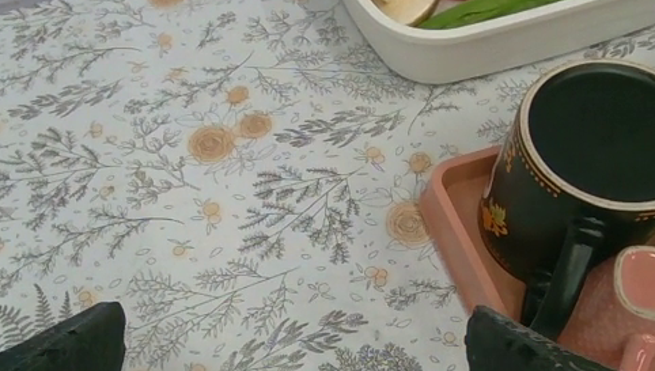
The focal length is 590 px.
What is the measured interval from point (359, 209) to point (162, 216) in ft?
0.514

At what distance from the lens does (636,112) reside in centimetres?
33.5

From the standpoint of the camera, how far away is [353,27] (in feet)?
1.852

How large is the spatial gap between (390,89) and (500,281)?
0.664 ft

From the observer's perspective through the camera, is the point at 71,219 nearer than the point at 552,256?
No

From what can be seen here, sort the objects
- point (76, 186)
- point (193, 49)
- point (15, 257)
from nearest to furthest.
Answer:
1. point (15, 257)
2. point (76, 186)
3. point (193, 49)

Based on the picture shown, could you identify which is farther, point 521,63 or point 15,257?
point 521,63

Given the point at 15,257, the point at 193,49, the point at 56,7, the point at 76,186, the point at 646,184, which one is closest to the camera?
the point at 646,184

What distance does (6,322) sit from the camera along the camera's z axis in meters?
0.417

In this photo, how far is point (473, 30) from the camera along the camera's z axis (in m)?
0.441

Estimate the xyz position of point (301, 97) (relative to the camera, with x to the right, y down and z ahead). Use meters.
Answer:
(-0.024, -0.076, 0.522)

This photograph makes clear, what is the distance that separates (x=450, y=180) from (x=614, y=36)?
223mm

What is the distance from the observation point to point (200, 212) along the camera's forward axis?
46.2 cm

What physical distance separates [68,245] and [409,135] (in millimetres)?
290

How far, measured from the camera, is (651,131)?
328mm

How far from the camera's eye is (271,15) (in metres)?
0.581

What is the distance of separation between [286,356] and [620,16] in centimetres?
38.6

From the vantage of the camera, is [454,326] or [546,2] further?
[546,2]

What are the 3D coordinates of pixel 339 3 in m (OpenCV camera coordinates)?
(0.010, -0.174, 0.585)

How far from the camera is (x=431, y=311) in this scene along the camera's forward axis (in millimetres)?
407

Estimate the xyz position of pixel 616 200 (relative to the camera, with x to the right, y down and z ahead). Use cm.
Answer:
(14.7, 0.8, 30.5)

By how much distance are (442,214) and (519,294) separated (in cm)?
7.5

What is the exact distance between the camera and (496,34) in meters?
0.463
